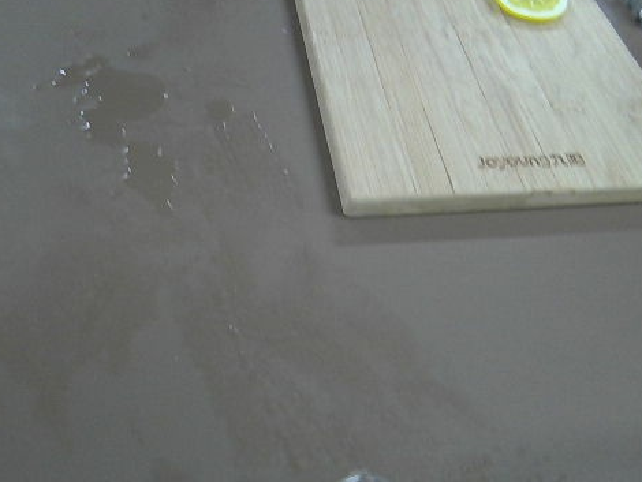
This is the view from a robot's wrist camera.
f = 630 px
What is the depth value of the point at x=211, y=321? Around 32.2 cm.
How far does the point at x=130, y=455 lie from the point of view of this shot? It's 27.9 cm away.
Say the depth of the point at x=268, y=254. Approximately 35.1 cm.
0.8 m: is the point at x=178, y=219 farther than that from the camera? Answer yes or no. no
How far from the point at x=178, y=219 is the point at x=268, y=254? The distance is about 5.6 cm.
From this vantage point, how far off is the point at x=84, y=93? 40.6 cm or so.
